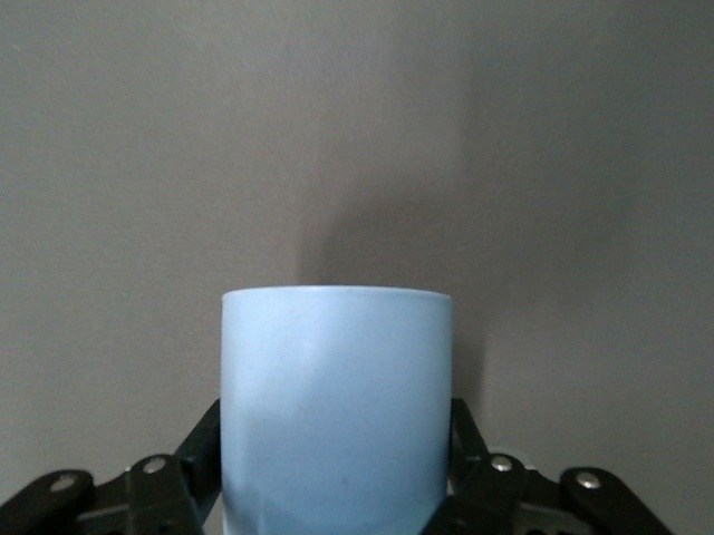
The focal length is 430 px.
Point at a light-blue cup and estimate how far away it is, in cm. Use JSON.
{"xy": [336, 373], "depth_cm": 10.0}
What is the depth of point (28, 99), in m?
0.217
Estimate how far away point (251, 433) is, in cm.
10.6
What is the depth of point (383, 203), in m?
0.213
